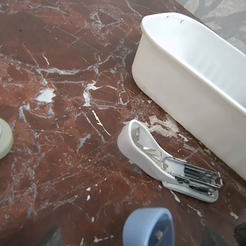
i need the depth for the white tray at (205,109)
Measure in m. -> That's 0.211 m.
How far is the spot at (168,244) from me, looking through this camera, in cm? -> 10.9 cm or so.
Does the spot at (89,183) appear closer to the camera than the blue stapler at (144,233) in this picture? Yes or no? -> no
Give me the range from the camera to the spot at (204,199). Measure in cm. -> The spot at (204,199) sits about 18.3 cm away.
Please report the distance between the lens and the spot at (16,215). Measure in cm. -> The depth is 13.0 cm.
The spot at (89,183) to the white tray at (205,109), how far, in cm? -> Somewhere around 13.5 cm.
